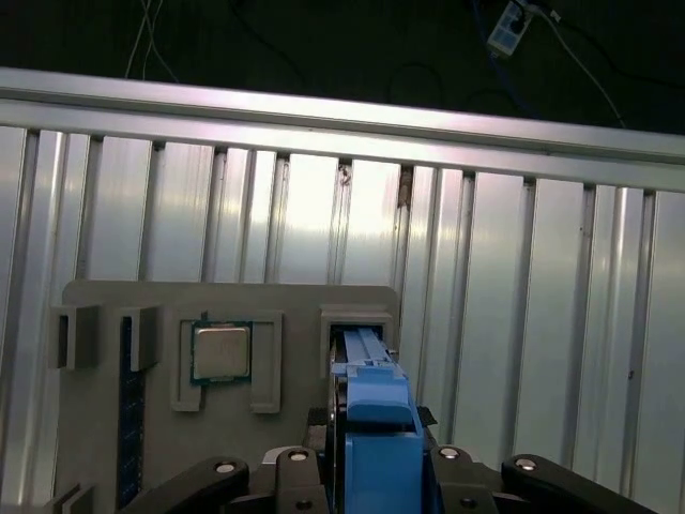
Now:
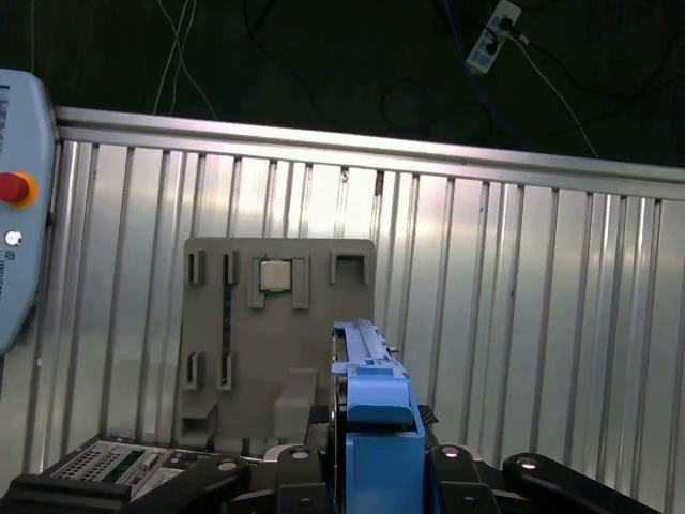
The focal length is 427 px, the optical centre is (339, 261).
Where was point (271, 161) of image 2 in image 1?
[217, 148]
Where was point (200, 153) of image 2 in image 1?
[93, 135]
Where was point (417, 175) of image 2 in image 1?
[472, 172]
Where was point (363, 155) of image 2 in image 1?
[374, 139]
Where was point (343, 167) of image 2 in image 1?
[341, 159]
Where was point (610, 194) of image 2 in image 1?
out of view
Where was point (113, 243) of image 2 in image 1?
out of view
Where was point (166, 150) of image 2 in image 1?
[33, 128]
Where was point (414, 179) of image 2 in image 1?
[466, 179]
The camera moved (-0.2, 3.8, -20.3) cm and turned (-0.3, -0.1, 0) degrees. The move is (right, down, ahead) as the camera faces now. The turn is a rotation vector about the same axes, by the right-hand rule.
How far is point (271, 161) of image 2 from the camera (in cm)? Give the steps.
Same point in image 1: (217, 148)
Lens distortion: small
With the camera's turn undone = (217, 148) rotated by (0.3, 0.1, 0) degrees = (218, 146)
Parallax in x = 218 - 271 = -53 px
Pixels from centre = 218 - 339 = -121 px
Depth = (focal length * move right - pixels from centre * move ahead) / parallax = (427 * (-0.2) - (-121) * (-20.3)) / (-53) = (-85.4 - 2456.3) / (-53) = -2541.7 / (-53) = 48.0 cm
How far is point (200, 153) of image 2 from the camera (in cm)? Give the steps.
Same point in image 1: (93, 135)
Lens distortion: small
With the camera's turn undone = (93, 135) rotated by (0.3, 0.1, 0) degrees = (94, 133)
Parallax in x = 94 - 200 = -106 px
Pixels from centre = 94 - 339 = -245 px
Depth = (focal length * move right - pixels from centre * move ahead) / parallax = (427 * (-0.2) - (-245) * (-20.3)) / (-106) = (-85.4 - 4973.5) / (-106) = -5058.9 / (-106) = 47.7 cm
